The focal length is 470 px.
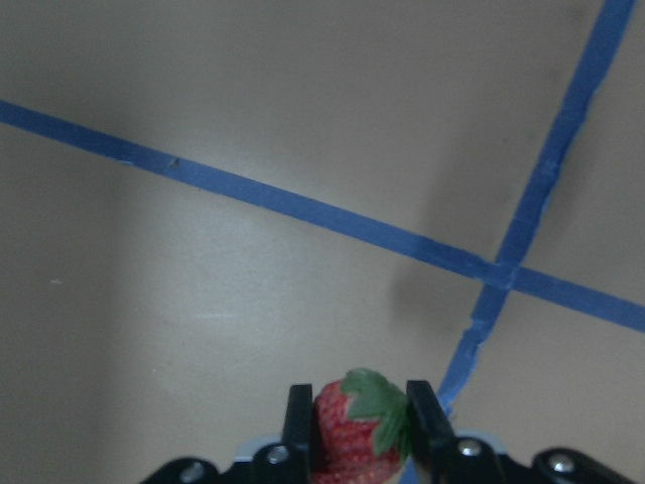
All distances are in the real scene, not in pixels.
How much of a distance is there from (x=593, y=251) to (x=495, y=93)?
6.7cm

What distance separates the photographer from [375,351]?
19.7cm

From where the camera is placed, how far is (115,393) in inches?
9.27

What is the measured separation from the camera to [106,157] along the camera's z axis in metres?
0.20

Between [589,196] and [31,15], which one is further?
[31,15]

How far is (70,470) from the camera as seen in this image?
0.26 meters

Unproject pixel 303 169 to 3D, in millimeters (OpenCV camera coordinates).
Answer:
(-8, -29, 182)

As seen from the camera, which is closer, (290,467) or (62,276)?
(290,467)

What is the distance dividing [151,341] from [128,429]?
0.06m

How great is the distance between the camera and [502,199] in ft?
0.56

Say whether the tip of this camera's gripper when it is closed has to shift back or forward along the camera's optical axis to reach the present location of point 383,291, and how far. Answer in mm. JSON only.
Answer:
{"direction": "forward", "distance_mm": 29}

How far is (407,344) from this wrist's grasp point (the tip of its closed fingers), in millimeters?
43

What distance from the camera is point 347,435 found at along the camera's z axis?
12.9 cm

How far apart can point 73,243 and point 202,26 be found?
0.11m

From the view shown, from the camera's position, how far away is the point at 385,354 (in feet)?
0.65

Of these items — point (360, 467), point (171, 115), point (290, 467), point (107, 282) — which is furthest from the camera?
point (107, 282)

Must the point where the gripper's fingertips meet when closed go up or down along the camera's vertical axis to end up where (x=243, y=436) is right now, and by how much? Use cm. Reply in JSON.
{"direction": "down", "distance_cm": 3.5}

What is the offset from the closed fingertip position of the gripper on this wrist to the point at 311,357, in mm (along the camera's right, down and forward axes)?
(-18, -8, 44)

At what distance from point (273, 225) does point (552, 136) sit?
0.11 meters

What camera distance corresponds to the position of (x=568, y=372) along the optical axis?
0.599 ft

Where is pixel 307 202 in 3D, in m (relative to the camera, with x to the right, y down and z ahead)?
(-0.006, -0.016, 0.185)

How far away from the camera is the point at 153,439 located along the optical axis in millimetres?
238

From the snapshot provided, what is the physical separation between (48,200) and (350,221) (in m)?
0.14

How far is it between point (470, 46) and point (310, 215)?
0.08 metres

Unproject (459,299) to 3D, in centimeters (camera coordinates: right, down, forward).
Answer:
(5.3, 2.2, 18.3)

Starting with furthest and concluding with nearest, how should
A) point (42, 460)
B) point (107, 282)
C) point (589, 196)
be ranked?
point (42, 460) > point (107, 282) > point (589, 196)

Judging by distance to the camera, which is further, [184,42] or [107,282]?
[107,282]
